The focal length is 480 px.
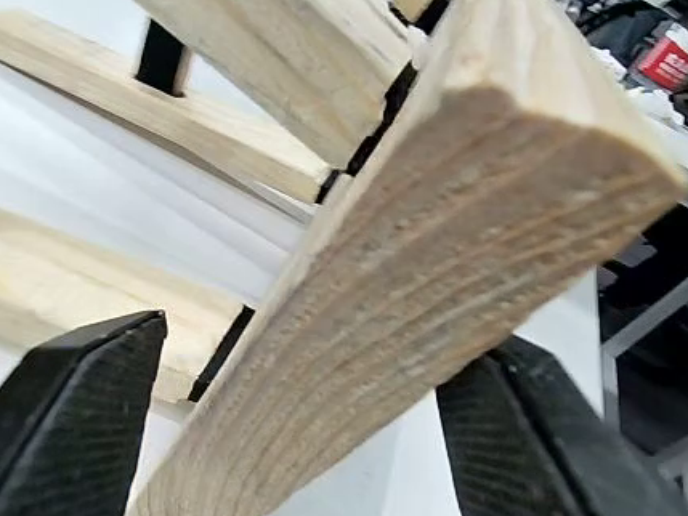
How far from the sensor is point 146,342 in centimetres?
8.8

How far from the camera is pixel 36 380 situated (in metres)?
0.06

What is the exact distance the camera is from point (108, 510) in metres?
0.07

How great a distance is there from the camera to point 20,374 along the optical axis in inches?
2.52
